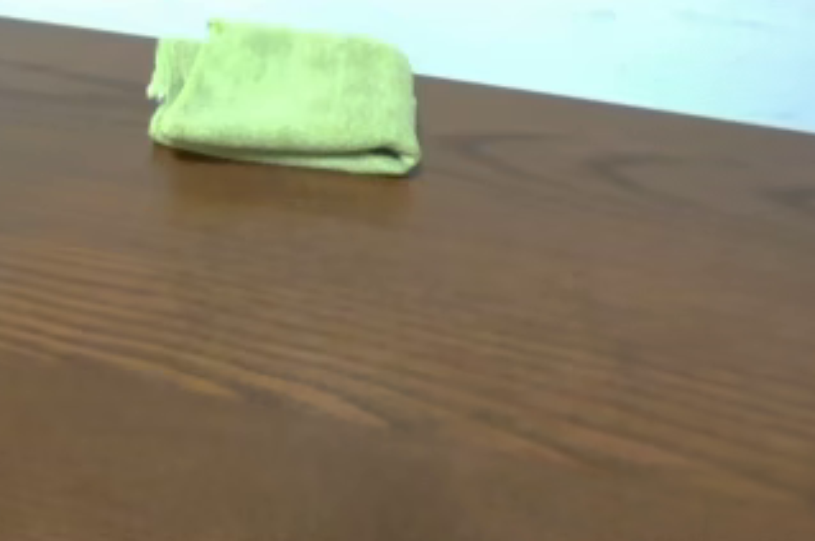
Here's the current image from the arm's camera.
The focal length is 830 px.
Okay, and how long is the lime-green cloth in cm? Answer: 15.7 centimetres.
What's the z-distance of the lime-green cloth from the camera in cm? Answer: 47.3 centimetres.
